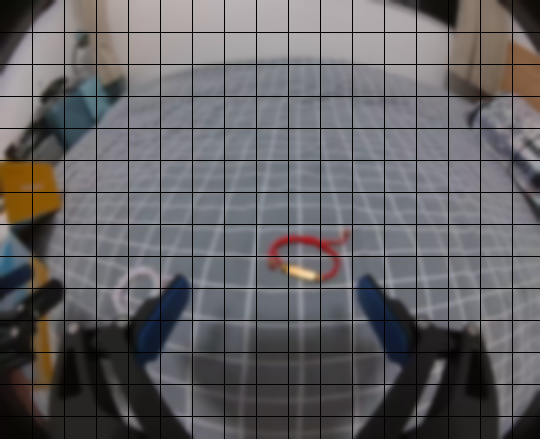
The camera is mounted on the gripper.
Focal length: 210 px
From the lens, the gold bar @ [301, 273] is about 20 cm away.
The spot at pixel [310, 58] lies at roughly 67 cm from the camera.
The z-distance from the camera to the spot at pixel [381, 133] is 42 cm.
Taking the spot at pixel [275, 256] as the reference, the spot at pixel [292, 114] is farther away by 26 cm.
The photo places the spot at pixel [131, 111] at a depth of 62 cm.
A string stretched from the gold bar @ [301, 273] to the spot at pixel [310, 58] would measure 87 cm.
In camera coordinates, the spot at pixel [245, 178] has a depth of 31 cm.
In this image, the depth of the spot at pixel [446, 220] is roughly 24 cm.
